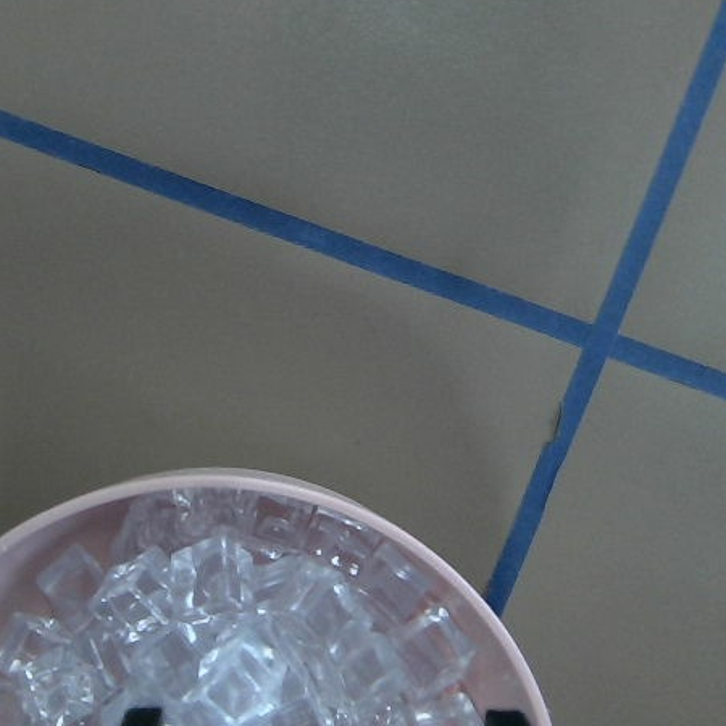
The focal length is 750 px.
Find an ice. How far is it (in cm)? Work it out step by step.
Location: (71, 579)
Opposite edges: (53, 608), (97, 563)
Size in the image = √((97 − 53)² + (608 − 563)²) = 63 px
Actual size ≈ 2.2 cm
Depth = focal length × actual size ÷ size in the image = 750 × 2.2 ÷ 63 = 26.2 cm
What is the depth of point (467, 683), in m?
0.246
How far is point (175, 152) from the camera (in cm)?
29.2
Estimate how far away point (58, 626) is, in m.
0.261
